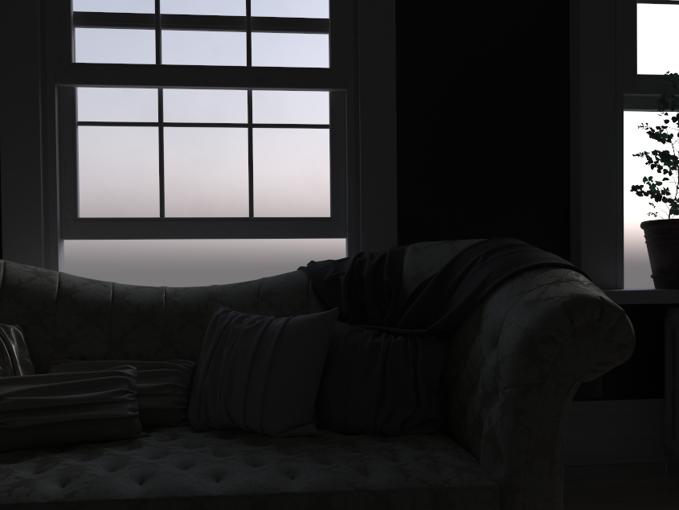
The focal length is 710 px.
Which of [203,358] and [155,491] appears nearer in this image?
[155,491]

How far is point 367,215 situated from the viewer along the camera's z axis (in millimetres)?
3461

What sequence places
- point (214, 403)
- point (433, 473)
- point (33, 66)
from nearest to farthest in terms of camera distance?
point (433, 473) < point (214, 403) < point (33, 66)

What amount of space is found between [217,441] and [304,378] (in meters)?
0.36

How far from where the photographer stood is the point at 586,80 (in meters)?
3.58

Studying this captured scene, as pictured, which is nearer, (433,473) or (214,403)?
(433,473)

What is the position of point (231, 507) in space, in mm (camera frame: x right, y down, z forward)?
(-289, 671, 1875)

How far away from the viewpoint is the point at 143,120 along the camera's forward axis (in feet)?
11.4

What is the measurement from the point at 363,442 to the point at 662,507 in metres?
1.51

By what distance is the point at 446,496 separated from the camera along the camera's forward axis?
193 cm

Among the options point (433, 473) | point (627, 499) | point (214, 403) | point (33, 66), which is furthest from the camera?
point (33, 66)

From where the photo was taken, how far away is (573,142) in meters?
3.66

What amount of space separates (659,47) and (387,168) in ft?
5.11

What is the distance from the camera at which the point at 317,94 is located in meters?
3.56

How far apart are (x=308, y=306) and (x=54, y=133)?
151cm

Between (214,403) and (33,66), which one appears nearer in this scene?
(214,403)

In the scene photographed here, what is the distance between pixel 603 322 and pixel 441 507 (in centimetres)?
68

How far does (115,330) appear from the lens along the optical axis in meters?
2.80

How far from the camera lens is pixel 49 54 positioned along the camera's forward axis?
3.37 metres

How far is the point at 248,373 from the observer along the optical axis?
2464mm

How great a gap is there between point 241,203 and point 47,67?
3.56ft

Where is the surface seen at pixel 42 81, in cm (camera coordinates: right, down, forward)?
(-138, -81, 338)

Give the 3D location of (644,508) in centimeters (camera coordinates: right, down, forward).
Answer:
(129, 107, 295)
